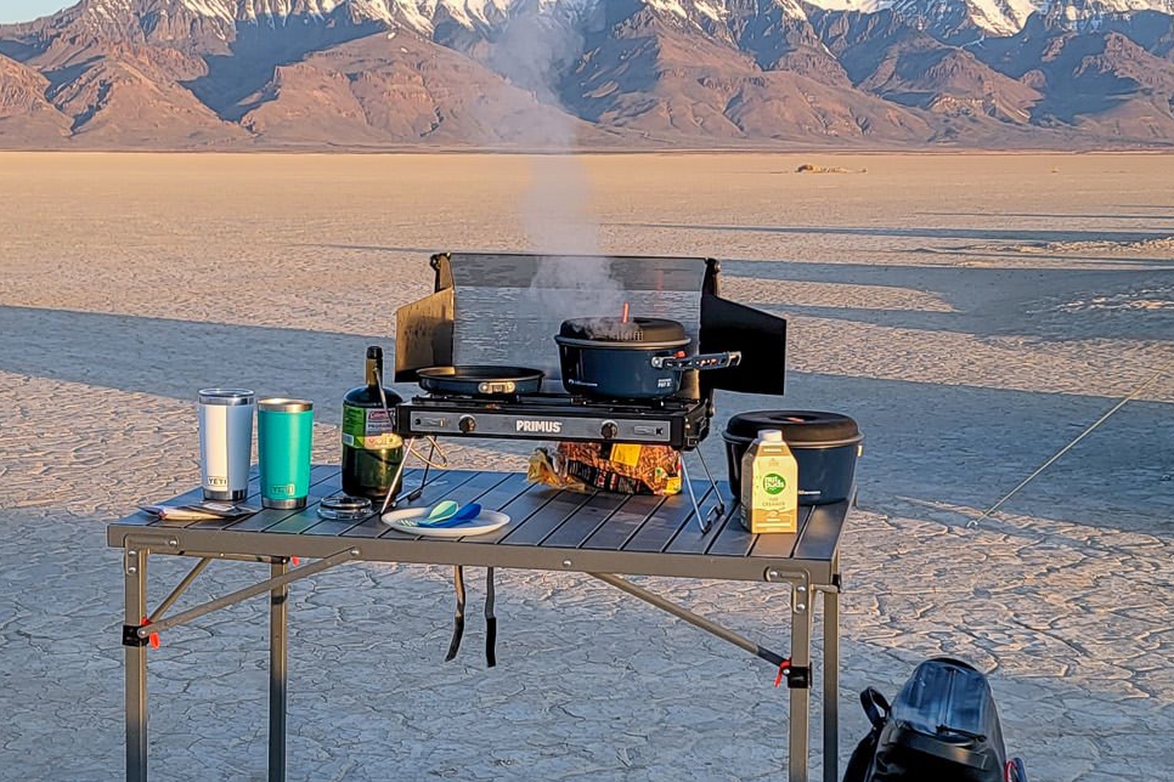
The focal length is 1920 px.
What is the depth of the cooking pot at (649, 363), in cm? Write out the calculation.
Endpoints: (559, 358), (742, 358)
Actual size ~ 38.5 cm
Size in pixels = 742 - 559 = 183 px
Distance from the camera = focal length * actual size / size in pixels = 1920 * 38.5 / 183 = 403.9 cm
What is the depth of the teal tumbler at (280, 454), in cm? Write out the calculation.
Endpoints: (284, 397), (284, 510)
Actual size ~ 23.7 cm
Size in pixels = 510 - 397 = 113 px
Distance from the camera = focal length * actual size / size in pixels = 1920 * 23.7 / 113 = 402.7 cm
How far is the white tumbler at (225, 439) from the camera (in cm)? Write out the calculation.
Endpoints: (222, 389), (222, 501)
Actual size ~ 23.6 cm
Size in pixels = 501 - 389 = 112 px
Distance from the camera = focal length * actual size / size in pixels = 1920 * 23.6 / 112 = 404.6 cm
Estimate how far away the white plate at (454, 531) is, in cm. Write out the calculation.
Endpoints: (383, 524), (511, 522)
Actual size ~ 25.7 cm
Size in pixels = sqrt((511 - 383)**2 + (524 - 522)**2) = 128 px
Distance from the camera = focal length * actual size / size in pixels = 1920 * 25.7 / 128 = 385.5 cm
